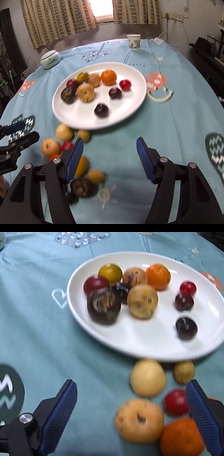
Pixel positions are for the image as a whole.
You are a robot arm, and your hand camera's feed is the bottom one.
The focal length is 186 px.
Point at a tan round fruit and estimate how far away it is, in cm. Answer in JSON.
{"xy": [142, 301], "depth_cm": 24.4}
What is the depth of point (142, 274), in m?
0.288
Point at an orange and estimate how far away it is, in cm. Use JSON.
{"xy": [158, 276], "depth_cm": 29.8}
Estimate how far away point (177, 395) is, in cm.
17.5
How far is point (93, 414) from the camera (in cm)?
17.3
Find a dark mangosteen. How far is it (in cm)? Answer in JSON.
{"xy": [104, 306], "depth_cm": 23.2}
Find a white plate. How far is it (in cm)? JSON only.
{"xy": [155, 347], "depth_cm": 23.6}
